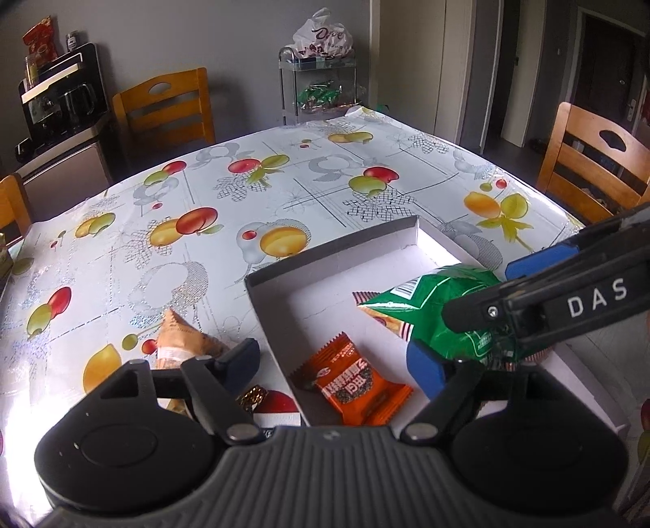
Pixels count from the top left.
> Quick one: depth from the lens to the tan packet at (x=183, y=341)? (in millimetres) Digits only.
196
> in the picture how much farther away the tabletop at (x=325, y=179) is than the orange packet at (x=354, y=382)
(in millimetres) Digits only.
241
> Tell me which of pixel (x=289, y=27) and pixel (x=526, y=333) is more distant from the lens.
pixel (x=289, y=27)
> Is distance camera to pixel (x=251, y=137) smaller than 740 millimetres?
Yep
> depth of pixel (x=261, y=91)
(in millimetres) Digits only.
1244
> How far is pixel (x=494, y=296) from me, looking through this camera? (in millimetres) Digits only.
120
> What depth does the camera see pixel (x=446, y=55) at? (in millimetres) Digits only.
1771
